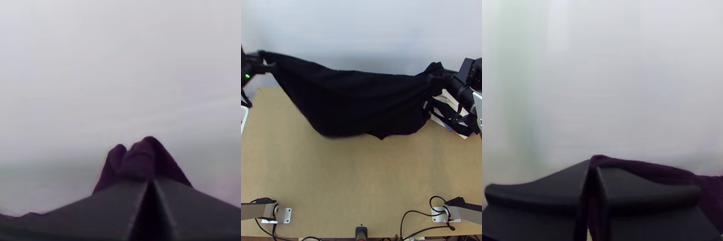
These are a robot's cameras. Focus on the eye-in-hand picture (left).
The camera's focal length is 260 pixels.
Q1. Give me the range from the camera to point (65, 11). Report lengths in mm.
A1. About 449 millimeters

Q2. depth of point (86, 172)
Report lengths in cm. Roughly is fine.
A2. About 65 centimeters

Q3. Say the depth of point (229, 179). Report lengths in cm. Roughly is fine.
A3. About 59 centimeters

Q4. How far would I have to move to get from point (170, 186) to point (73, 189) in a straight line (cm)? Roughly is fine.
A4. About 66 centimeters

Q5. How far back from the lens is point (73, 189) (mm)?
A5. About 695 millimeters

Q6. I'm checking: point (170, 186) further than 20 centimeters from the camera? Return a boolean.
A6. False

